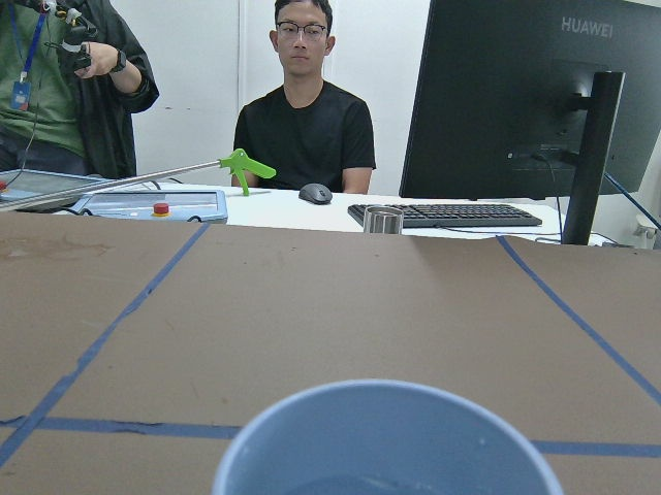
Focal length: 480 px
estimated 3D distance, pixel <153, 259> to pixel <447, 314> (cm) ... 31.5
est. distance pixel <290, 109> to pixel <210, 192> (cm) ... 53.8
farther from viewpoint pixel <153, 259> vs pixel <327, 84> ... pixel <327, 84>
excess range of pixel <64, 235> relative to pixel <447, 314> (cm) ... 13.4
more distant of pixel <647, 119> / pixel <210, 192> ... pixel <210, 192>
measured depth of pixel <290, 109> (cm) ... 153.0
